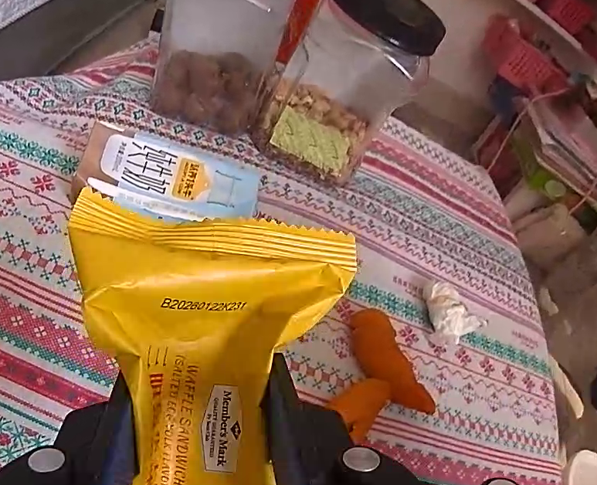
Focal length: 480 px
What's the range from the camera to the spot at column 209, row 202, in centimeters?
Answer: 30
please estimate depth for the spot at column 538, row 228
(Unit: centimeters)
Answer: 97
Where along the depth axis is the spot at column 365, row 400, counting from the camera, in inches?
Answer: 11
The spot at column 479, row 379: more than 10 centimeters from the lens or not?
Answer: yes
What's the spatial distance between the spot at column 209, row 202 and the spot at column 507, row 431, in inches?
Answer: 12
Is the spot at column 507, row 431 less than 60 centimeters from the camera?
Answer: yes
